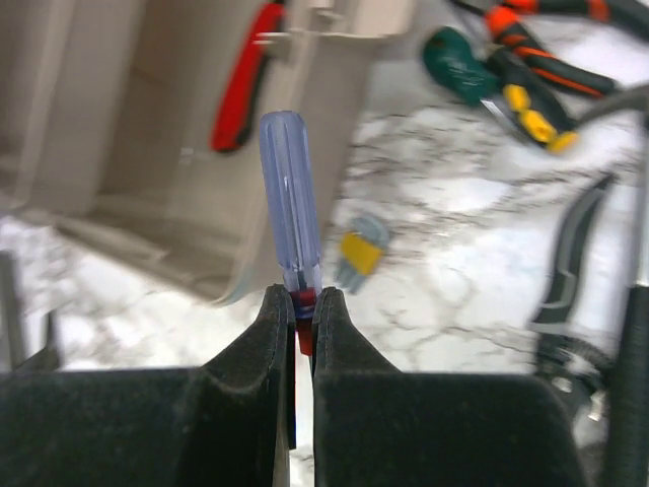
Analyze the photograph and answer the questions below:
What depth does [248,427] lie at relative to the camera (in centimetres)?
5.0

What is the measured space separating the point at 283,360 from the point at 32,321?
59.5cm

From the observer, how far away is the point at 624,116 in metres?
0.237

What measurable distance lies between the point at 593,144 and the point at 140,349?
44.1 centimetres

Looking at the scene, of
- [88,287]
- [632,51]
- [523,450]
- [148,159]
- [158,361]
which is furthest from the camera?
[88,287]

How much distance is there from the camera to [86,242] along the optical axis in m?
0.302

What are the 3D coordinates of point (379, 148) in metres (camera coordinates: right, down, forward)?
(0.041, -0.076, 0.313)

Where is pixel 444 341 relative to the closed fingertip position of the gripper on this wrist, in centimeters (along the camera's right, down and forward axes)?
(8.7, 4.7, 12.6)

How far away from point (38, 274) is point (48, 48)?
40.3cm

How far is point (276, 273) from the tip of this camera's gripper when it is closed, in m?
0.117

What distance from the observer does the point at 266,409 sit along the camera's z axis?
5.0cm

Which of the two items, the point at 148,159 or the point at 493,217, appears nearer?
the point at 493,217

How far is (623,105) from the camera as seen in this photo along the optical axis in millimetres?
232

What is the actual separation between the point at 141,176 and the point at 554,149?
0.344 metres

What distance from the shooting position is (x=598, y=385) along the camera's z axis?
0.225 m

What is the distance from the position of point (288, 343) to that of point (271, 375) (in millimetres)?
23

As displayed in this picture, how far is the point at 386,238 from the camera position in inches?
11.76

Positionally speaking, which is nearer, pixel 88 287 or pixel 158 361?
pixel 158 361

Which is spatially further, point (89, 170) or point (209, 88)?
point (209, 88)

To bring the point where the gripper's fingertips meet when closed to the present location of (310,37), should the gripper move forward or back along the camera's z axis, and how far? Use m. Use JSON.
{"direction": "forward", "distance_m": 0.070}

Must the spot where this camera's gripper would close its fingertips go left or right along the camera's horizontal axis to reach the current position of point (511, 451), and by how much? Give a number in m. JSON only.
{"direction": "right", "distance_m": 0.020}

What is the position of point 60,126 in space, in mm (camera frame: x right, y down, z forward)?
(-167, -75, 247)

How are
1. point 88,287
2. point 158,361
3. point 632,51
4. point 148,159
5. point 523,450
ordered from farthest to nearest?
point 88,287
point 158,361
point 148,159
point 632,51
point 523,450

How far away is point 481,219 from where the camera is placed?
0.271 m

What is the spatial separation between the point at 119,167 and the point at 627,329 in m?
0.393

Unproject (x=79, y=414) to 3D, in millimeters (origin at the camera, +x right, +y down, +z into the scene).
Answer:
(-20, 14, 32)

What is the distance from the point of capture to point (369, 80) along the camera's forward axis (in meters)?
0.320
